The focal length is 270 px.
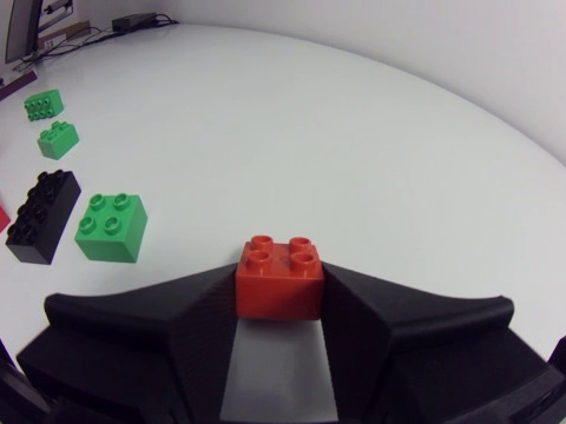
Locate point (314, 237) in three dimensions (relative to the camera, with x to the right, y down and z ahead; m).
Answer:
(0.017, 0.014, 0.145)

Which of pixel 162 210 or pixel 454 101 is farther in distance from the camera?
pixel 454 101

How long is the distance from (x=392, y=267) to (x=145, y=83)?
350 mm

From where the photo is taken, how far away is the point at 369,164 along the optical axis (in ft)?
0.642

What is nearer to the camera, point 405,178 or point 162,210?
point 162,210

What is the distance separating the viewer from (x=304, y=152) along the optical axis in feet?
0.649

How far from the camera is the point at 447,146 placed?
233 mm

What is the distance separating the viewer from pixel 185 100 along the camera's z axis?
0.825 feet

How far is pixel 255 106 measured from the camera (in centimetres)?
24.7

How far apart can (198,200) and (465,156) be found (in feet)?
0.825

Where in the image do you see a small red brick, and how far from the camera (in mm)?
(278, 277), 92 mm

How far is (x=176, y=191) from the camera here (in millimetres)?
160

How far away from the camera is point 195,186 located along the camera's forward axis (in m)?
0.164

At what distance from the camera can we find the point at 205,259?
129 millimetres

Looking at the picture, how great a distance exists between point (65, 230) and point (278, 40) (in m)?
0.537

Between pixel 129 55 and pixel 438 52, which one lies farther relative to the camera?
pixel 129 55

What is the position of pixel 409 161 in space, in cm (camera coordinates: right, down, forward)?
(10.6, -4.1, 20.3)

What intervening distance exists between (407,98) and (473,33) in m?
0.229
